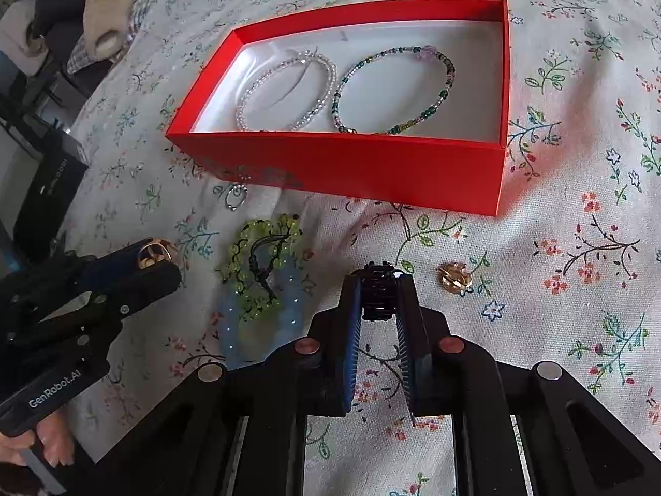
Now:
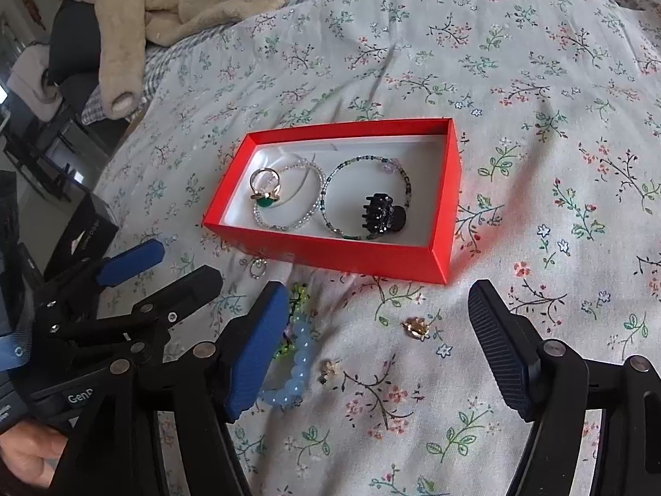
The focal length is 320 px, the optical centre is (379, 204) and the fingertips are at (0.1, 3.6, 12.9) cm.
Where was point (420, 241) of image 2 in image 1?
[476, 136]
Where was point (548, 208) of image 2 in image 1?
[615, 130]
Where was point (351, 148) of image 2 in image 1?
[367, 38]
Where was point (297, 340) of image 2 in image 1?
[283, 293]
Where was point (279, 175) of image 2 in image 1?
[272, 73]
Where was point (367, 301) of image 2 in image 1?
[385, 236]
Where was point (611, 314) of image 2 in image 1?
out of view
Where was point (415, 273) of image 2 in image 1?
[454, 198]
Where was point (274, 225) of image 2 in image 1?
[262, 130]
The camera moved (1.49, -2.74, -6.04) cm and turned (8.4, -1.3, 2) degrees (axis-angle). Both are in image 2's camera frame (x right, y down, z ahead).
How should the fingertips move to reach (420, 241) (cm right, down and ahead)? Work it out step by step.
Same point in image 1: (476, 136)
Lens distortion: small
Without the rotation = (476, 136) rotated by (-8.4, 1.3, -2) degrees = (480, 180)
Shift in y = 180 - 241 = -61 px
Pixels from centre = 180 - 204 = -24 px
Depth = (focal length × move down - pixels from centre × move ahead) / shift = (320 × (-2.74) - (-24) × (-6.04)) / (-61) = (-876.8 - 144.96) / (-61) = -1021.76 / (-61) = 16.8 cm
Right of the camera = (x - centre x) × depth / focal length = (420 - 379) × 16.8 / 320 = 2.2 cm
Down from the camera = (y - centre y) × depth / focal length = (241 - 204) × 16.8 / 320 = 1.9 cm
Offset = (right, down, depth) - fingertips = (2.2, 1.9, 16.8) - (0.1, 3.6, 12.9) = (2.1, -1.7, 3.9) cm
If I closed now, would that point be between the fingertips? no
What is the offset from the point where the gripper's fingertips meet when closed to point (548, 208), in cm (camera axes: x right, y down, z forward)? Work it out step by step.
Same point in image 1: (615, 130)
Lens distortion: too large to triangulate
Estimated depth ≈ 20.1 cm
Right of the camera ≈ 11.8 cm
Down from the camera ≈ 0.3 cm
Offset = (right, down, depth) - fingertips = (11.8, 0.3, 20.1) - (0.1, 3.6, 12.9) = (11.7, -3.3, 7.2) cm
If I closed now, would that point be between the fingertips? no
